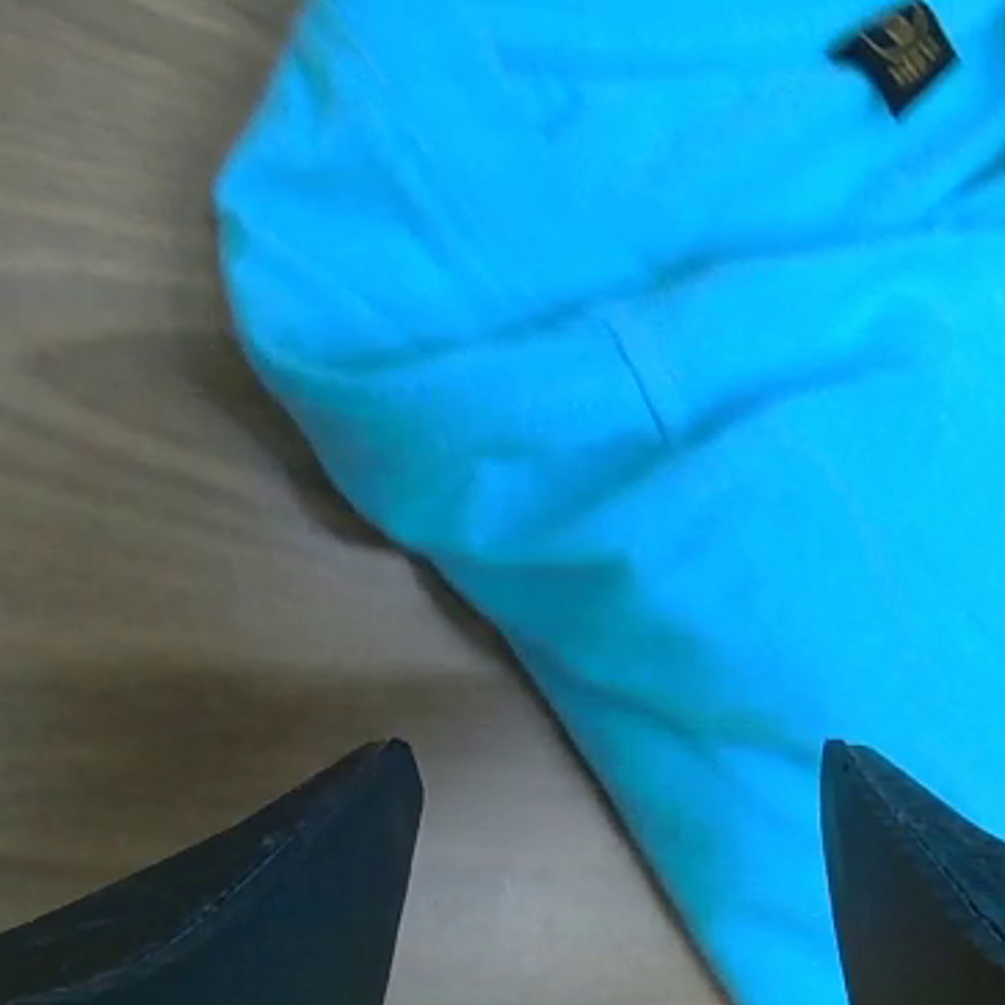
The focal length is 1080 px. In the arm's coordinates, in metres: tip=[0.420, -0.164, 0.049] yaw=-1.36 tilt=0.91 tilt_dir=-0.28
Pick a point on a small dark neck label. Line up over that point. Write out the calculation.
Small dark neck label: at (901, 53)
Where the gripper would land: (518, 730)
Error right in the image ~ 0.070 m
Error up in the image ~ 0.115 m
Image right, in the arm's axes = (cos(yaw), sin(yaw)) = (cos(-1.36), sin(-1.36)) = (0.209, -0.978)
Image up, in the arm's axes = (-sin(yaw), cos(yaw)) = (0.978, 0.209)
Move = error right * image right + error up * image up = 0.070 * (0.209, -0.978) + 0.115 * (0.978, 0.209) = (0.127, -0.044) m
New position = tip + move = (0.420, -0.164) + (0.127, -0.044) = (0.547, -0.208) m
Distance to move = sqrt(0.127**2 + (-0.044)**2) = 0.134 m
Lined up to begin with (within 0.02 m)? 0.134 >= 0.02, so no
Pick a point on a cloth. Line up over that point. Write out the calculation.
Cloth: at (813, 415)
Where the gripper would land: (518, 730)
Error right in the image ~ 0.049 m
Error up in the image ~ 0.051 m
Image right, in the arm's axes = (cos(yaw), sin(yaw)) = (cos(-1.36), sin(-1.36)) = (0.209, -0.978)
Image up, in the arm's axes = (-sin(yaw), cos(yaw)) = (0.978, 0.209)
Move = error right * image right + error up * image up = 0.049 * (0.209, -0.978) + 0.051 * (0.978, 0.209) = (0.060, -0.037) m
New position = tip + move = (0.420, -0.164) + (0.060, -0.037) = (0.480, -0.201) m
Distance to move = sqrt(0.060**2 + (-0.037)**2) = 0.070 m
Lined up to begin with (within 0.02 m)? 0.070 >= 0.02, so no
